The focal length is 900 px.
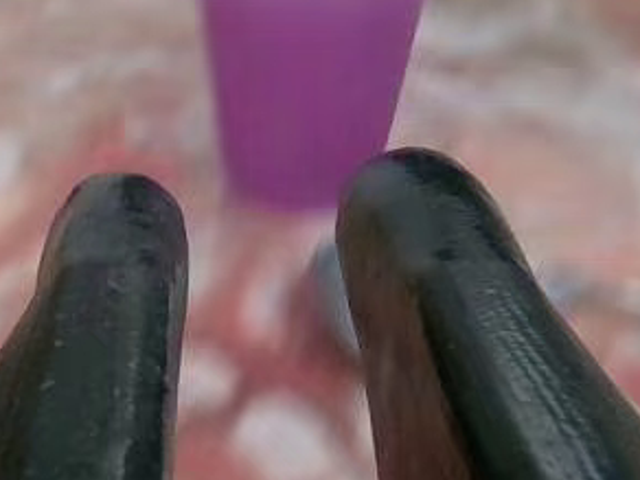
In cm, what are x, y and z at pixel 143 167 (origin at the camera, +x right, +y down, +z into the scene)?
(-6.4, -2.6, 31.7)

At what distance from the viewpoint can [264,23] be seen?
10.14 inches

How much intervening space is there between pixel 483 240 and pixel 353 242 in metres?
0.02

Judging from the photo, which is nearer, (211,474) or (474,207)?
(474,207)

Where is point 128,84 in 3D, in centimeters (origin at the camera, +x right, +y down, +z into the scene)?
(-8.4, -6.8, 37.8)

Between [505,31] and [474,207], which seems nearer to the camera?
[474,207]

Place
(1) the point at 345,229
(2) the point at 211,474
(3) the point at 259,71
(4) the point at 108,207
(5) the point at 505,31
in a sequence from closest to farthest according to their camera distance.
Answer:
1. (4) the point at 108,207
2. (1) the point at 345,229
3. (2) the point at 211,474
4. (3) the point at 259,71
5. (5) the point at 505,31

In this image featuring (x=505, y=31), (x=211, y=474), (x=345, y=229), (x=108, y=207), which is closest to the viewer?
(x=108, y=207)

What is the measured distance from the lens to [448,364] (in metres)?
0.07

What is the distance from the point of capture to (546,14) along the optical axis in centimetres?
47.6

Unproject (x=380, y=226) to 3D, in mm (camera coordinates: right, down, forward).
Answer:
(6, -1, 90)

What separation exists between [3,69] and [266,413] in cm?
24.6

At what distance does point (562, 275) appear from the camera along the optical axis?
0.900ft

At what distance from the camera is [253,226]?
0.941 feet

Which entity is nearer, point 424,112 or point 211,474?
point 211,474

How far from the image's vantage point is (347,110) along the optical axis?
275 mm

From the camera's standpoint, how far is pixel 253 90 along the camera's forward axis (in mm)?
276

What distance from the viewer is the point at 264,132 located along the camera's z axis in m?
0.28

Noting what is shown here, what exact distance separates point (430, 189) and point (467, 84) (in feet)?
1.03

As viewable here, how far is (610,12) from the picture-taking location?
1.584 feet

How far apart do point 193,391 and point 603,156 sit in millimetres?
192

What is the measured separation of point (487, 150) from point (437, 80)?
65 mm

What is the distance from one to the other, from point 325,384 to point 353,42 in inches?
3.85
